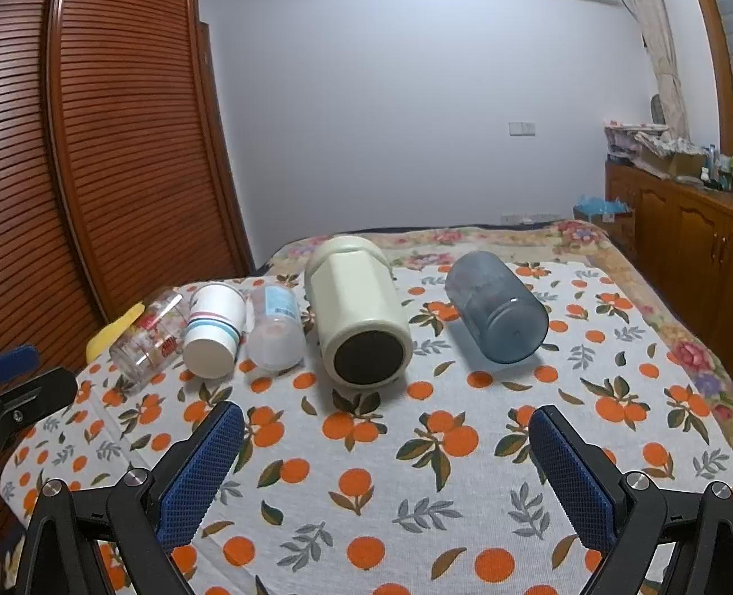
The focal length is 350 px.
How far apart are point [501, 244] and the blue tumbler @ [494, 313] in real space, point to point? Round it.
roughly 1.1 meters
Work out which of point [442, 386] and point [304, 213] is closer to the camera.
point [442, 386]
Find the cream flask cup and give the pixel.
[360, 307]
